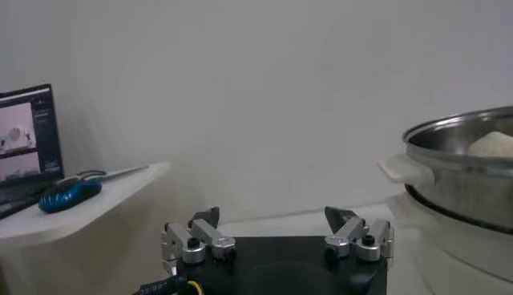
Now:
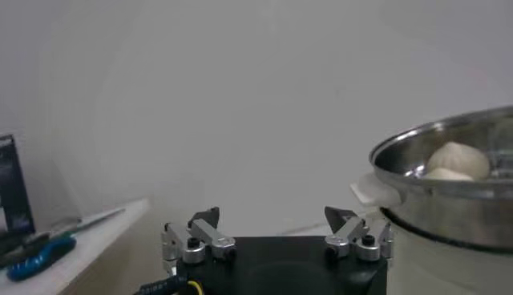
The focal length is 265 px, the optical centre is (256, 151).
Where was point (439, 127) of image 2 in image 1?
[486, 117]
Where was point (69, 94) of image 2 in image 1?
[105, 50]
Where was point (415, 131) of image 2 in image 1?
[457, 119]
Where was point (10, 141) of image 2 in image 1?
[48, 90]
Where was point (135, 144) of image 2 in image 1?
[163, 106]
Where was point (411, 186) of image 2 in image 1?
[447, 164]
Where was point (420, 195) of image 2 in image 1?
[456, 174]
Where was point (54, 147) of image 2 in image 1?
[86, 101]
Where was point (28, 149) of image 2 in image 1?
[63, 100]
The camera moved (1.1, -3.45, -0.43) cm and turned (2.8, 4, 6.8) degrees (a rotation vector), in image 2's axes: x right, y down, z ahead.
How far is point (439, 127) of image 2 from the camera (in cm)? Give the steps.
In image 1: (486, 117)
Lens distortion: small
With the camera's turn undone = (486, 117) rotated by (-2.8, -4, -6.8) degrees = (450, 107)
Shift in y = 107 - 127 = -20 px
Pixels from centre = 107 - 151 = -44 px
Depth = (focal length * move down - pixels from centre * move ahead) / shift = (265 * (-3.45) - (-44) * (-0.43)) / (-20) = (-914.25 - 18.92) / (-20) = -933.17 / (-20) = 46.7 cm
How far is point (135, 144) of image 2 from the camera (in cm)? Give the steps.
In image 1: (163, 106)
Lens distortion: small
With the camera's turn undone = (163, 106) rotated by (-2.8, -4, -6.8) degrees = (138, 131)
Shift in y = 131 - 144 = -13 px
Pixels from centre = 131 - 151 = -20 px
Depth = (focal length * move down - pixels from centre * move ahead) / shift = (265 * (-3.45) - (-20) * (-0.43)) / (-13) = (-914.25 - 8.6) / (-13) = -922.85 / (-13) = 71.0 cm
